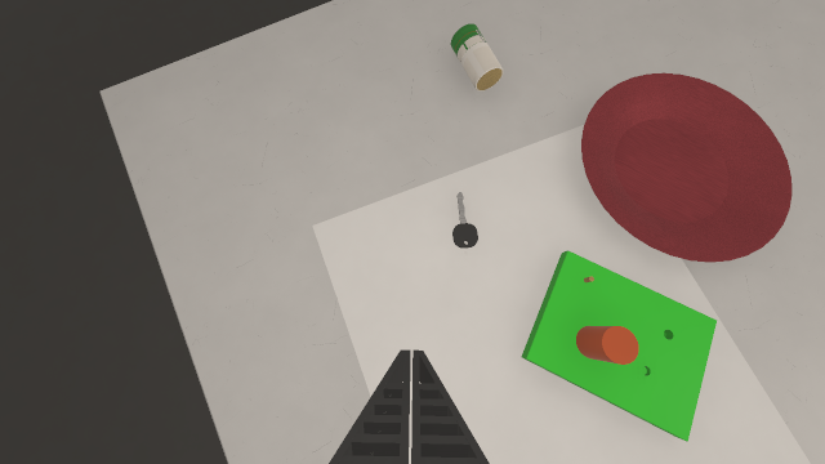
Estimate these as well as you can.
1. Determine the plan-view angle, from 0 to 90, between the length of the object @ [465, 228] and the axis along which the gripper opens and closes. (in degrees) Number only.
85
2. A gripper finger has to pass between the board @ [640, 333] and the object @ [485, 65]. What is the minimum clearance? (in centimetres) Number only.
19.4
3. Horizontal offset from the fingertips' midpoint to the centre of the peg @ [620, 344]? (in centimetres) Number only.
15.7
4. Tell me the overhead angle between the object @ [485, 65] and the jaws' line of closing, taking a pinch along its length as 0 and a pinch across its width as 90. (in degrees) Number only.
65
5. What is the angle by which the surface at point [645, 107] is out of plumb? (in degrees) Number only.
68
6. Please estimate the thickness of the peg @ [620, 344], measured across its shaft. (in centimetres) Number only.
2.7
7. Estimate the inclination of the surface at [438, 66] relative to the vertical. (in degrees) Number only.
90
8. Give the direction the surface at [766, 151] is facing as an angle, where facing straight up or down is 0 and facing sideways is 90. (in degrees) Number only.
25
